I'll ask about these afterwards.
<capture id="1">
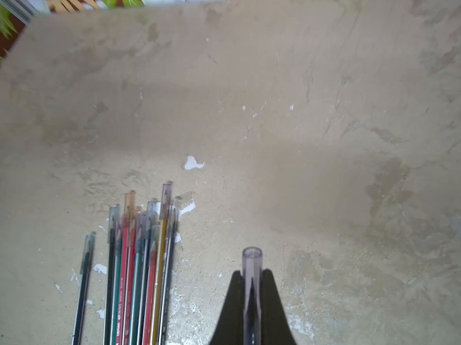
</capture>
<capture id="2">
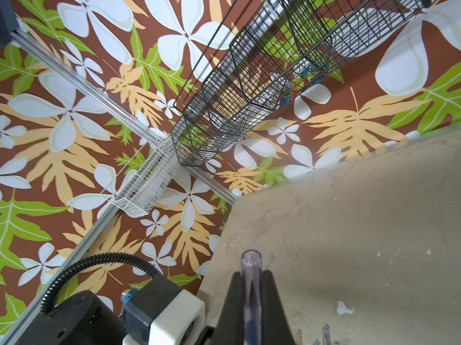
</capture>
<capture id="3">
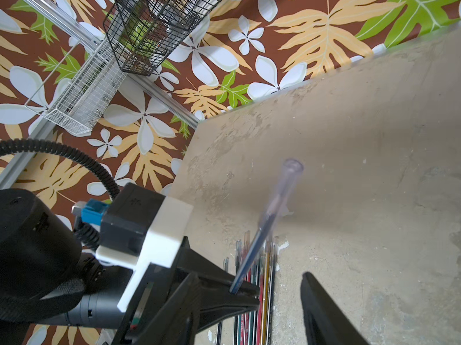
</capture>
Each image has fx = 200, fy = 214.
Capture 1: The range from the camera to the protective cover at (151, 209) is 11.2in.
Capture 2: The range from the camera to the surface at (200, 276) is 33.0in.
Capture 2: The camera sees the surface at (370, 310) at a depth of 11.7in.
